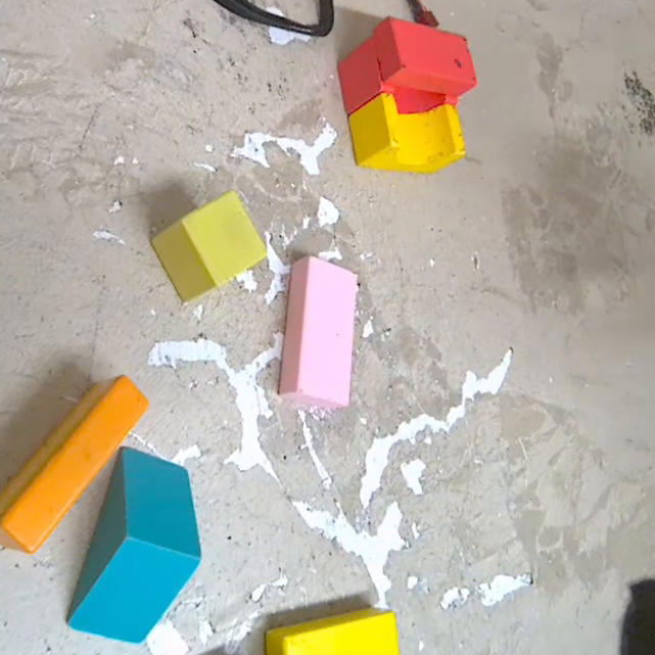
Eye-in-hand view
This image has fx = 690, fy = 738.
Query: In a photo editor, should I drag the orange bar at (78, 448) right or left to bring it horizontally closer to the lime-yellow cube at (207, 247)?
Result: Right.
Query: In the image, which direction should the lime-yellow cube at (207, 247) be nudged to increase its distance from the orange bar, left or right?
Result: Right.
